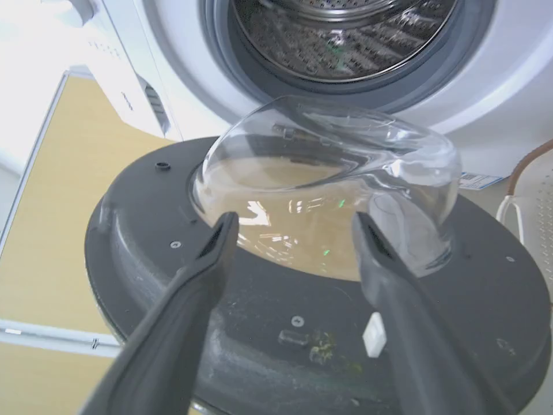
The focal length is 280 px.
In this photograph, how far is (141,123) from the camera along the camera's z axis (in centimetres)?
52.2

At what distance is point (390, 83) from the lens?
40.7cm

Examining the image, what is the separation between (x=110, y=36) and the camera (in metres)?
0.357

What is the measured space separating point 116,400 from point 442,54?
1.466ft

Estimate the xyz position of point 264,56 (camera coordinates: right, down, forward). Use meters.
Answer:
(-0.017, -0.214, 0.398)

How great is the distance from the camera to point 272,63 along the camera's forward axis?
0.403 m

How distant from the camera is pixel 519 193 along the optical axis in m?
0.453

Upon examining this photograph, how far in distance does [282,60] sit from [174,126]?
0.234 metres

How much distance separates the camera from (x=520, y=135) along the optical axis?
44.9 centimetres

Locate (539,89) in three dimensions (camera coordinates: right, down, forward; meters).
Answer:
(0.360, -0.162, 0.357)

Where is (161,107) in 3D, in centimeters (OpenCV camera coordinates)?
(-19.2, -16.7, 47.8)

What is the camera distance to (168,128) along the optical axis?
1.737 feet

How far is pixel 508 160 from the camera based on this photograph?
1.711 ft

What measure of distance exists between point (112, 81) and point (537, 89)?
0.613 meters

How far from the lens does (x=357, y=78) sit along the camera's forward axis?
0.415 metres
